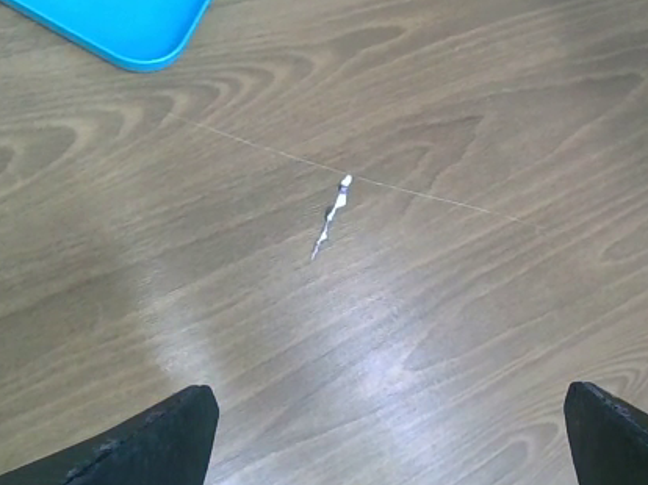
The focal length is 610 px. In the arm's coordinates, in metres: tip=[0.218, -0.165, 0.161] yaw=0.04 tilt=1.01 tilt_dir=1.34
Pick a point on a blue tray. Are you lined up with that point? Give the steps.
Blue tray: at (130, 3)
Spot straight below the gripper: (264, 385)
Error right in the picture ≈ -0.062 m
Error up in the picture ≈ 0.170 m
Picture right, in the arm's axes = (cos(yaw), sin(yaw)) = (cos(0.04), sin(0.04)) = (0.999, 0.040)
Picture up, in the arm's axes = (-sin(yaw), cos(yaw)) = (-0.040, 0.999)
Move = error right × picture right + error up × picture up = -0.062 × (0.999, 0.040) + 0.170 × (-0.040, 0.999) = (-0.069, 0.167) m
Goal = tip + move = (0.218, -0.165) + (-0.069, 0.167) = (0.149, 0.002) m
Length of the move = √((-0.069)² + 0.167²) = 0.181 m
Lined up (within 0.02 m)? 0.181 ≥ 0.02, so no
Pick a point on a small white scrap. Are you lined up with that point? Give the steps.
Small white scrap: at (346, 183)
Spot straight below the gripper: (264, 385)
Error right in the picture ≈ 0.040 m
Error up in the picture ≈ 0.100 m
Picture right, in the arm's axes = (cos(yaw), sin(yaw)) = (cos(0.04), sin(0.04)) = (0.999, 0.040)
Picture up, in the arm's axes = (-sin(yaw), cos(yaw)) = (-0.040, 0.999)
Move = error right × picture right + error up × picture up = 0.040 × (0.999, 0.040) + 0.100 × (-0.040, 0.999) = (0.036, 0.102) m
Goal = tip + move = (0.218, -0.165) + (0.036, 0.102) = (0.254, -0.063) m
Length of the move = √(0.036² + 0.102²) = 0.108 m
Lined up (within 0.02 m)? 0.108 ≥ 0.02, so no
